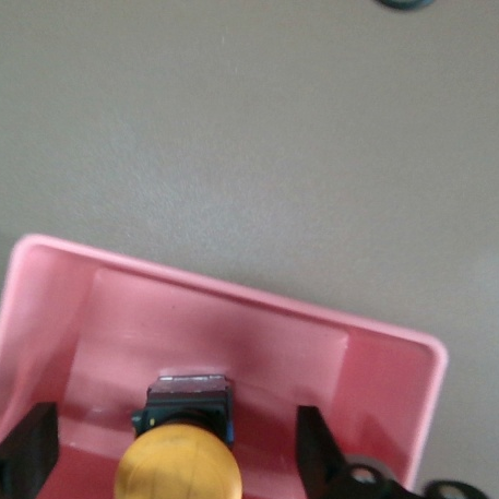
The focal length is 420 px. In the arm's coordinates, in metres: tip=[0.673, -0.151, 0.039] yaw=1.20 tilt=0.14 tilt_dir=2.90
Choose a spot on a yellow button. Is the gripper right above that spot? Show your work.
Yellow button: at (178, 476)
Where the gripper would land: (181, 417)
Error right in the image: about 0.002 m
Error up in the image: about -0.005 m
Image right, in the arm's axes = (cos(yaw), sin(yaw)) = (cos(1.20), sin(1.20)) = (0.362, 0.932)
Image up, in the arm's axes = (-sin(yaw), cos(yaw)) = (-0.932, 0.362)
Move = error right * image right + error up * image up = 0.002 * (0.362, 0.932) + (-0.005) * (-0.932, 0.362) = (0.005, 0.000) m
New position = tip + move = (0.673, -0.151) + (0.005, 0.000) = (0.678, -0.151) m
Length of the move = sqrt(0.005^2 + 0.000^2) = 0.005 m
Lined up (within 0.02 m)? 0.005 < 0.02, so yes
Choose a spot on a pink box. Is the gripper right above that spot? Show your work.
Pink box: at (403, 360)
Where the gripper would land: (181, 417)
Error right in the image: about 0.086 m
Error up in the image: about 0.021 m
Image right, in the arm's axes = (cos(yaw), sin(yaw)) = (cos(1.20), sin(1.20)) = (0.362, 0.932)
Image up, in the arm's axes = (-sin(yaw), cos(yaw)) = (-0.932, 0.362)
Move = error right * image right + error up * image up = 0.086 * (0.362, 0.932) + 0.021 * (-0.932, 0.362) = (0.012, 0.088) m
New position = tip + move = (0.673, -0.151) + (0.012, 0.088) = (0.685, -0.063) m
Length of the move = sqrt(0.012^2 + 0.088^2) = 0.089 m
Lined up (within 0.02 m)? 0.089 >= 0.02, so no
